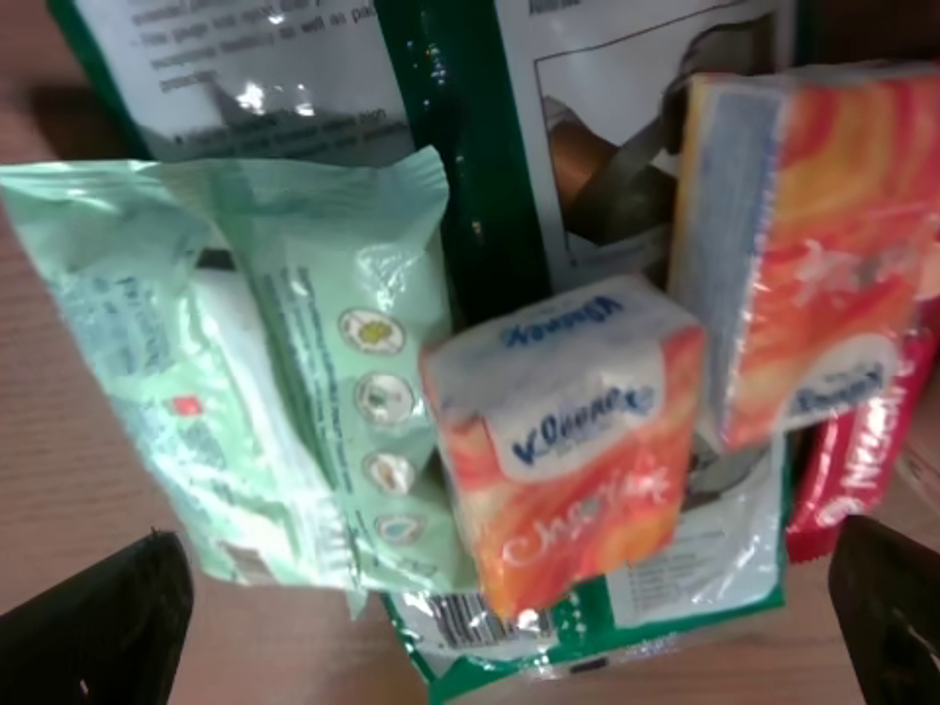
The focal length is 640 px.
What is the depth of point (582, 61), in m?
0.12
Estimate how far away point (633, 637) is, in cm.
22.6
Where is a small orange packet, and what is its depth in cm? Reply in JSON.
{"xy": [563, 384], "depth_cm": 11.3}
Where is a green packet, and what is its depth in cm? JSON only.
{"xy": [239, 273], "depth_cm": 11.2}
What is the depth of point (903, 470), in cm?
19.5
